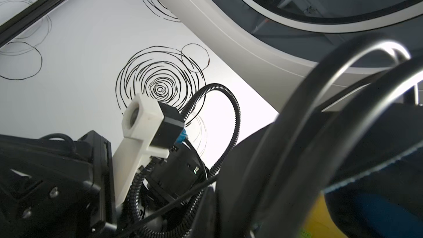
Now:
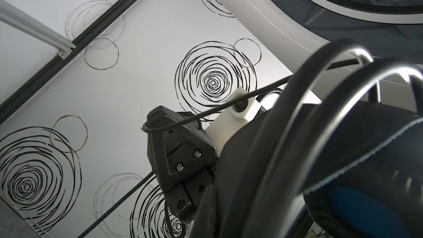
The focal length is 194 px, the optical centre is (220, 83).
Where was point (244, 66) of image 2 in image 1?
[192, 71]
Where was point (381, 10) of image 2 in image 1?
[312, 20]
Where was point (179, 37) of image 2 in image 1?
[119, 41]
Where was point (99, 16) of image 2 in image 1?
[13, 15]
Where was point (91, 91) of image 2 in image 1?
[2, 107]
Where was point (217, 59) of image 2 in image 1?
[164, 65]
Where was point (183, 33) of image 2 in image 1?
[125, 37]
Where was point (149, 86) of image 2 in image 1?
[83, 97]
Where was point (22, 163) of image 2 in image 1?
out of view
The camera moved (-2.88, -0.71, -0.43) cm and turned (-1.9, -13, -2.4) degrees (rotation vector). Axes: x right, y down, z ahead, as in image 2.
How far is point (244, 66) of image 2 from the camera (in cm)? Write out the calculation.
In image 1: (192, 71)
Lens distortion: small
Without the rotation = (192, 71) rotated by (1.9, 13, 2.4) degrees = (237, 64)
Disparity in x = 237 − 244 = -7 px, too small to triangulate
Depth ≈ 79.6 cm
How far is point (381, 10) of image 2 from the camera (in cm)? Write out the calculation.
In image 1: (312, 20)
Lens distortion: small, but non-square pixels can throw off triangulation
Depth ≈ 146.0 cm
